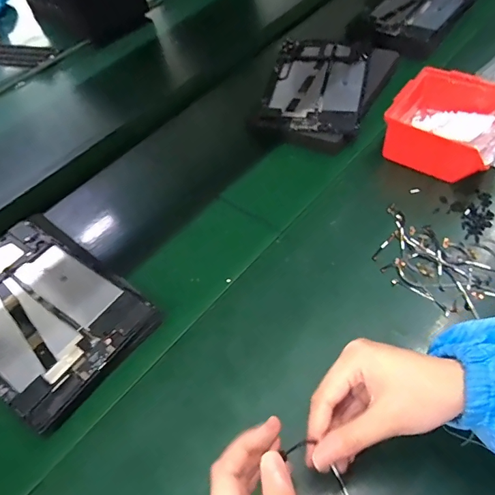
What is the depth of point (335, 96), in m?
0.613
